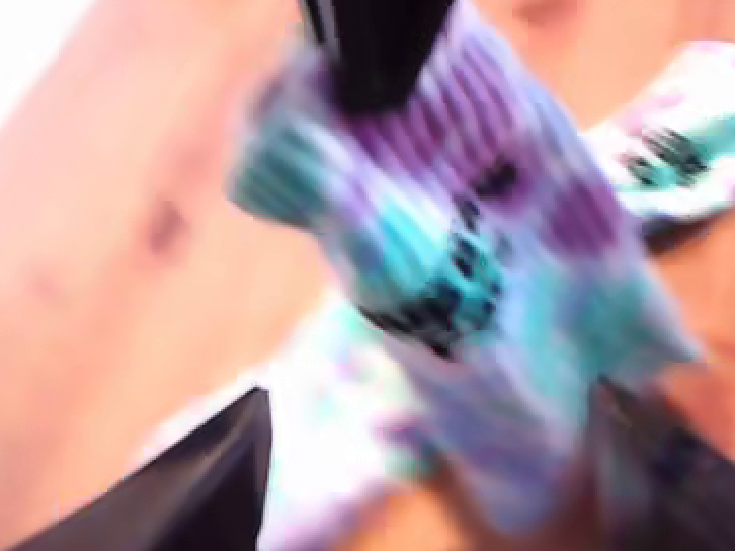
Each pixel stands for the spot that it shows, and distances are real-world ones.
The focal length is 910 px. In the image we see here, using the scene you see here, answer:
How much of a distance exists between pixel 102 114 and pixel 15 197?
0.243 feet

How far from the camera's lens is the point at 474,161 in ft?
0.51

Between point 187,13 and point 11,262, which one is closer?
point 11,262

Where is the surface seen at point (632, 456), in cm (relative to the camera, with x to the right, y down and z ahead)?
(3.2, 2.2, 11.0)

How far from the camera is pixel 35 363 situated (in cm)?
46.1

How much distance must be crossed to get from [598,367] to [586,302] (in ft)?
0.06

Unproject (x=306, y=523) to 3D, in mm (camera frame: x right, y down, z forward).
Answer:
(-21, 86, 326)

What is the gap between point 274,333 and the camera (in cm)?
40.8

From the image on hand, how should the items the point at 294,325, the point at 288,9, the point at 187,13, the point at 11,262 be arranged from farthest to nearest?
the point at 187,13, the point at 288,9, the point at 11,262, the point at 294,325

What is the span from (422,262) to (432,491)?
0.651 feet

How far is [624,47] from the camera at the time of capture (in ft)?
1.41

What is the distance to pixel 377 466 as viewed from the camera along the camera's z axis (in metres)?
0.34

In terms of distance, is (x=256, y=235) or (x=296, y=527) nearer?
(x=296, y=527)

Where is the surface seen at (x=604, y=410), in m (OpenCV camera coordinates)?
(0.032, 0.018, 0.123)

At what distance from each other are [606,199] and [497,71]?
0.04 meters

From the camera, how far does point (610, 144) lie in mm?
376

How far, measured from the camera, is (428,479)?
33.3 cm

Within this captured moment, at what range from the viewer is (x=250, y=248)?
449 millimetres

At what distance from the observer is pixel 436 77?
0.14 metres

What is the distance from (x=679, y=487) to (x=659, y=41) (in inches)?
14.42

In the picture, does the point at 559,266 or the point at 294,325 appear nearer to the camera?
the point at 559,266

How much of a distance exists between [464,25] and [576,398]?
85 millimetres

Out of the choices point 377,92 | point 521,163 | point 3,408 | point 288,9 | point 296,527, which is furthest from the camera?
point 288,9
